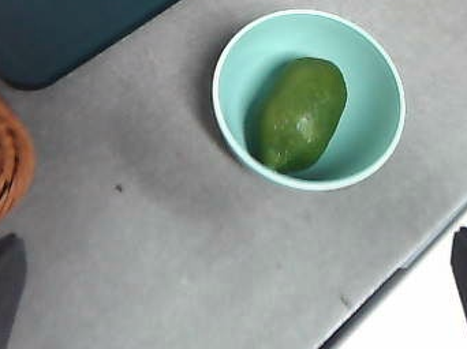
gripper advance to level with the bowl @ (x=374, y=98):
27.2 cm
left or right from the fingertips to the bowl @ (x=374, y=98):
right
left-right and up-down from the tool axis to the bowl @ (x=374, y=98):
8.6 cm right; 7.0 cm down
